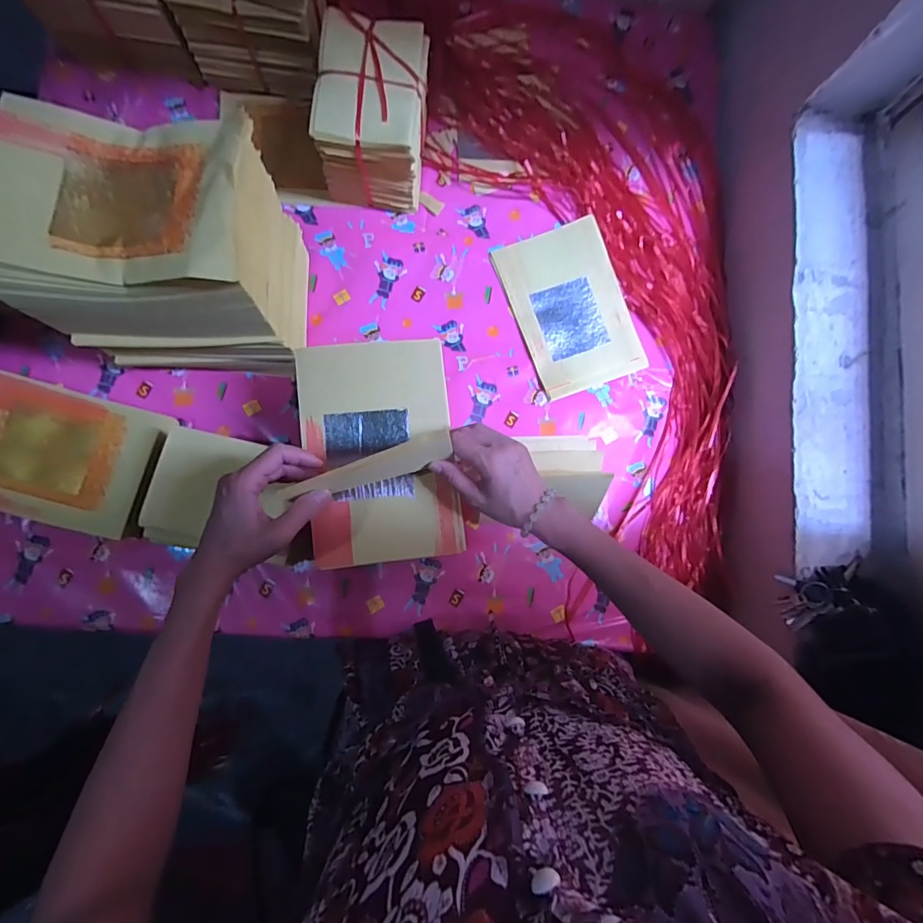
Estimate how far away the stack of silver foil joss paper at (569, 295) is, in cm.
66.6
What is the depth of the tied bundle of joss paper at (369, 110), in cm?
60.2
